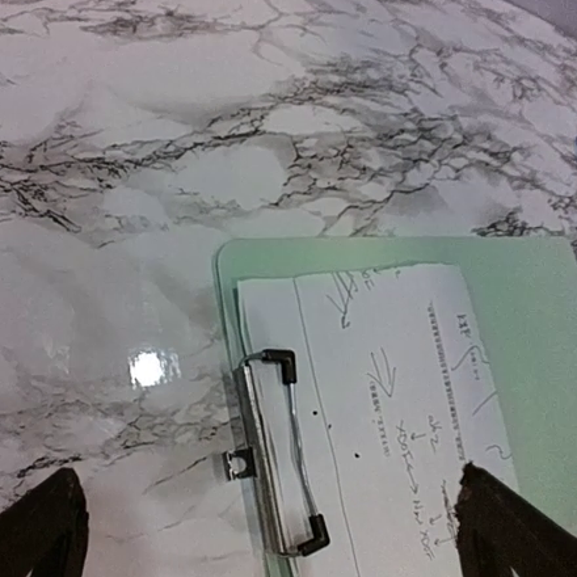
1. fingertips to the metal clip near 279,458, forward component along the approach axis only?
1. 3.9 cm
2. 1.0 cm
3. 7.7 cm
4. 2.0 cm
3
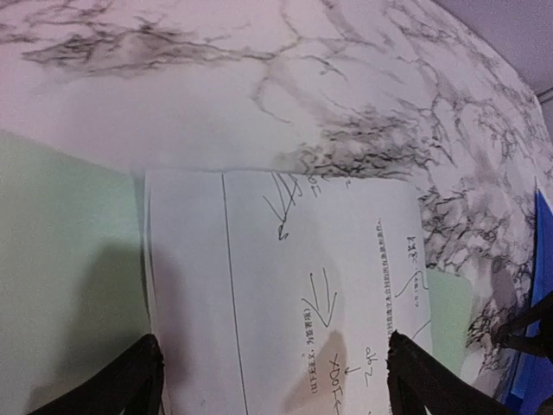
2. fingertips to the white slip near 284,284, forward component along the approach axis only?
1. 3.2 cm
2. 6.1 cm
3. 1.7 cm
1
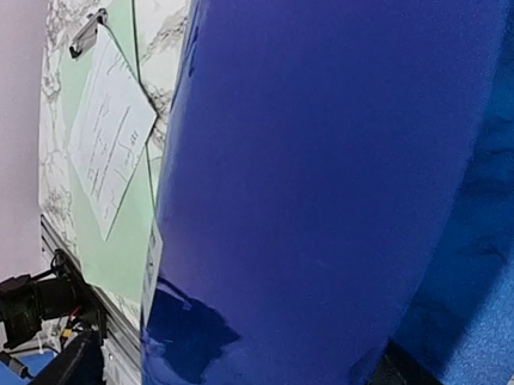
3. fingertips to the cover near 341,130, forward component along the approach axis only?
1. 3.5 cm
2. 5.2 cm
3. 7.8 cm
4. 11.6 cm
4
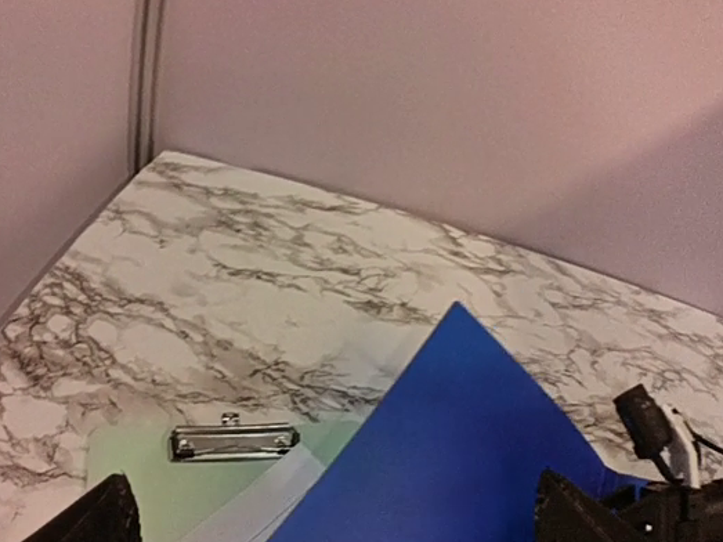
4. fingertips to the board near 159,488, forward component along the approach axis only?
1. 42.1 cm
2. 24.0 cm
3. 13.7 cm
3
